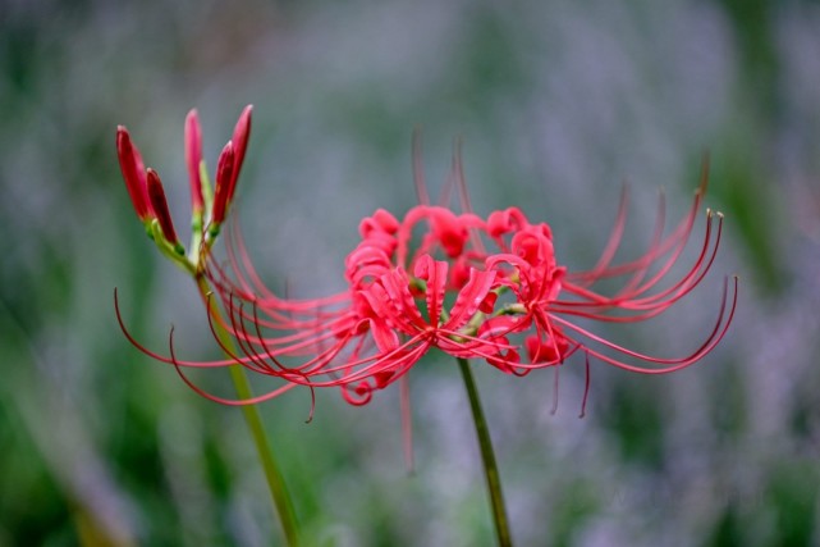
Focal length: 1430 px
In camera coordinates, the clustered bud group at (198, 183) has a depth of 43.3 centimetres.
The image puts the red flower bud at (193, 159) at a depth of 43.5 centimetres.
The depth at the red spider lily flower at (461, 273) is 44.3 centimetres.
